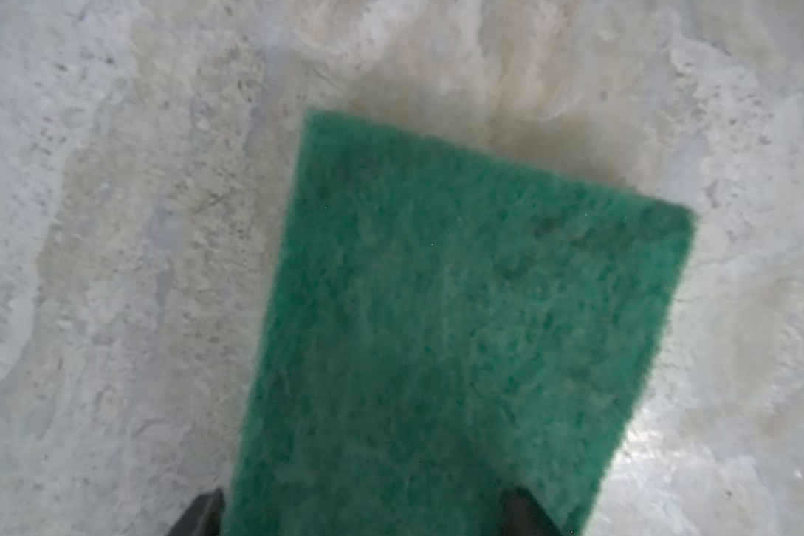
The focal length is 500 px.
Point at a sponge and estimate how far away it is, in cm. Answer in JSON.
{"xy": [472, 285], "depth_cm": 8.1}
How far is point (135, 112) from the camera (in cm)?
9.5
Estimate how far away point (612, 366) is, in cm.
8.6
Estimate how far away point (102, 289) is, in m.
0.098
